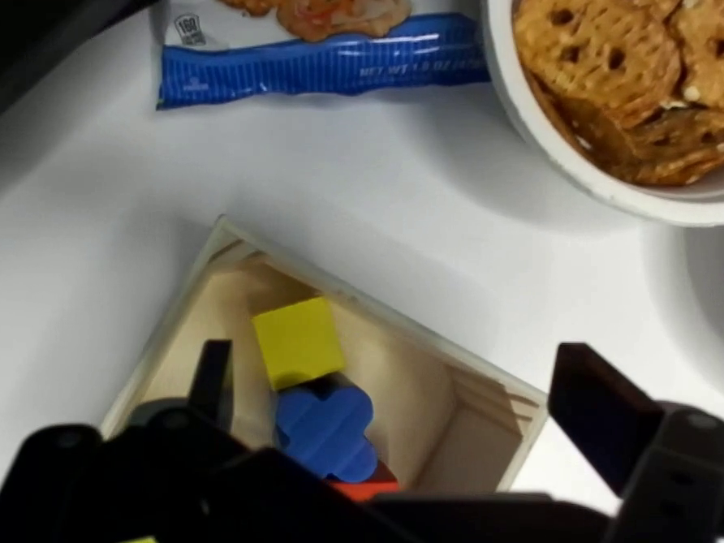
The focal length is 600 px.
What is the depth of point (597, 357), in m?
0.143
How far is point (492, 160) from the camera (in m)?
0.265
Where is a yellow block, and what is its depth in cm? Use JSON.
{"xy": [299, 346], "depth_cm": 22.5}
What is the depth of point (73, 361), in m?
0.254
